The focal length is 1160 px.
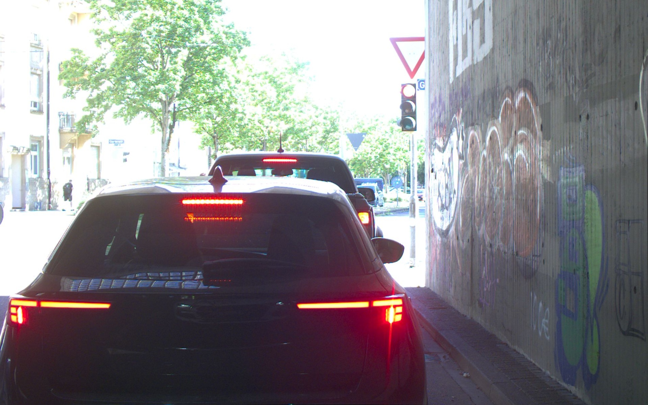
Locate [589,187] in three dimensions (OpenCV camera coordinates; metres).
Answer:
(1.74, -0.07, 7.52)

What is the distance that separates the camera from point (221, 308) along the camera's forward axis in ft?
14.1

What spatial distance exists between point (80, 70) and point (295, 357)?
53302 millimetres

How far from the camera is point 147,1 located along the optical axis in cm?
5394

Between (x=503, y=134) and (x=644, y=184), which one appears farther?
(x=503, y=134)

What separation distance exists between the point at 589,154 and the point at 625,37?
0.99 m

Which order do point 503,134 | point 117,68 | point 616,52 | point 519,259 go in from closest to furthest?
point 616,52, point 519,259, point 503,134, point 117,68

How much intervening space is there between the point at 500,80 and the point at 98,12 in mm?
55774

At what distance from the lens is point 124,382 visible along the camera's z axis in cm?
429

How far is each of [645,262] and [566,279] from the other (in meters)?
1.79

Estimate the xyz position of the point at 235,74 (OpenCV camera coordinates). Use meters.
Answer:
(-4.21, -6.00, 56.07)

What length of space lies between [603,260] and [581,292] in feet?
2.06

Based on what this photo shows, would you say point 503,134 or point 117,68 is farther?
point 117,68

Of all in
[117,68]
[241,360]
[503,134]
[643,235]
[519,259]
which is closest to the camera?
[241,360]

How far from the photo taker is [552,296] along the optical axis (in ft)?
28.2

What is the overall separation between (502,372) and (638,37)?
3337 mm

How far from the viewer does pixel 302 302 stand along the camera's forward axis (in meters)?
4.33

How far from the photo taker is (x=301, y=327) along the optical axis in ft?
14.1

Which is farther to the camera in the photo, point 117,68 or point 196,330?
point 117,68

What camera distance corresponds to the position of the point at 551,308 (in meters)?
8.58

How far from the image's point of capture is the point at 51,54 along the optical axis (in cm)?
5998

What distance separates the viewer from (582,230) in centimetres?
768

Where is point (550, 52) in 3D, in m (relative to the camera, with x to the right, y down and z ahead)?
(1.71, -1.08, 8.62)
